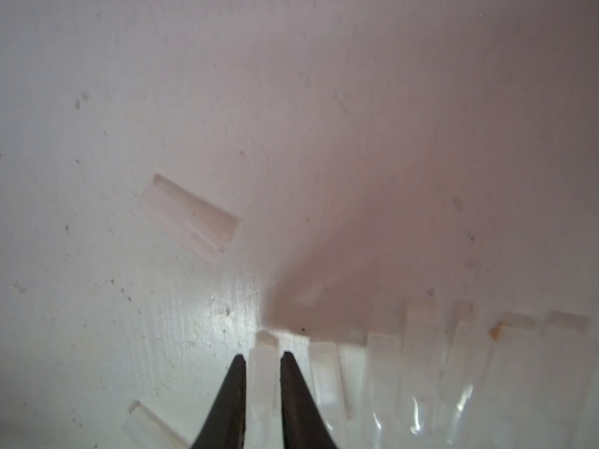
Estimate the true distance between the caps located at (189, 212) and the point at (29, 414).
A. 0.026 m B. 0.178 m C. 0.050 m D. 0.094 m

B. 0.178 m

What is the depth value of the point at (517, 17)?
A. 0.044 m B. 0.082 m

B. 0.082 m

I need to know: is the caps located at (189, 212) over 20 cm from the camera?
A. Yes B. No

B. No

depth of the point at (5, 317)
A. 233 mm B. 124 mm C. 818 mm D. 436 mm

B. 124 mm

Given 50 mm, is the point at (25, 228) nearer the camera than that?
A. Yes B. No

B. No

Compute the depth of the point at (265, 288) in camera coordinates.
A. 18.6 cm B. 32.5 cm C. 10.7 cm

C. 10.7 cm

